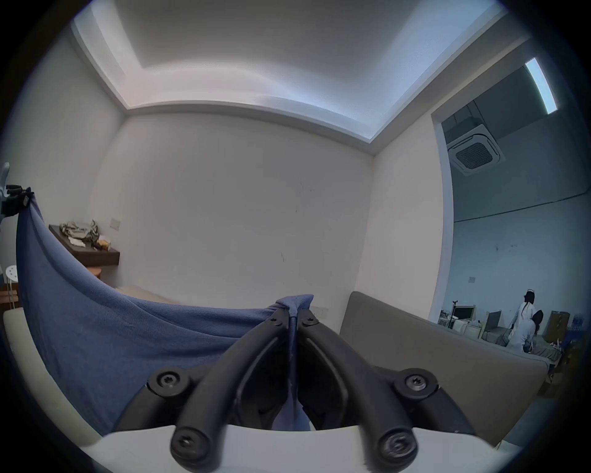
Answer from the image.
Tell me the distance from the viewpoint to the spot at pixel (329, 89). Around 1262 mm
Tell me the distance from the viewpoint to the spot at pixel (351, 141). Around 1505 mm
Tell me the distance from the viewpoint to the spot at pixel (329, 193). Around 1508 mm
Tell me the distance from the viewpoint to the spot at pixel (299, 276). Around 1410 mm
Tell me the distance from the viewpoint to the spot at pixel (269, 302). Around 1357 mm
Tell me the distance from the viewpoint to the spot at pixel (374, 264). Around 1278 mm
